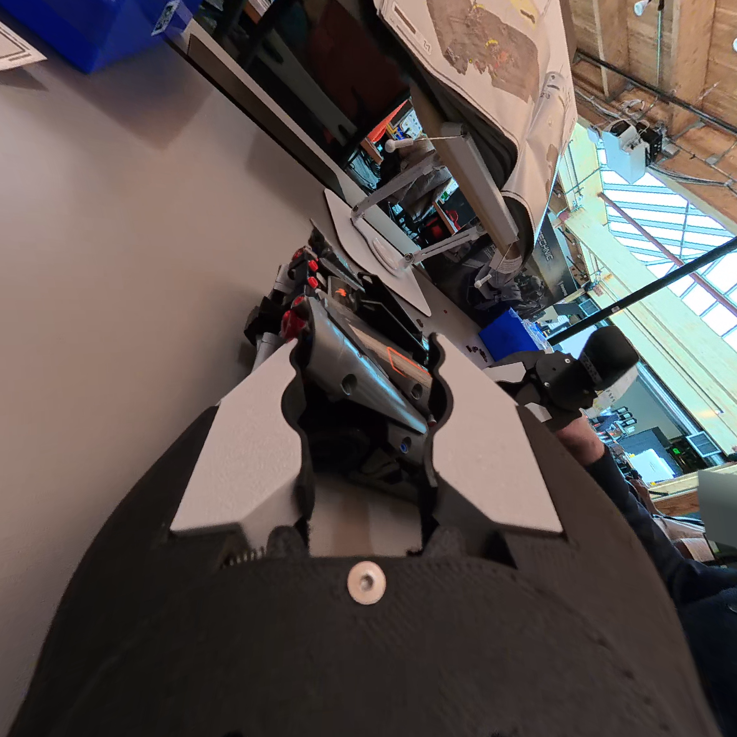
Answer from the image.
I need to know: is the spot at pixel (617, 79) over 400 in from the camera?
Nope
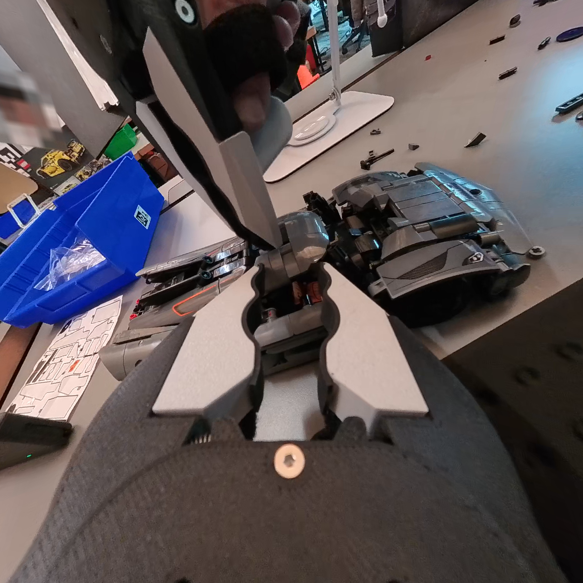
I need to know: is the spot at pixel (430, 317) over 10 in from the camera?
Nope
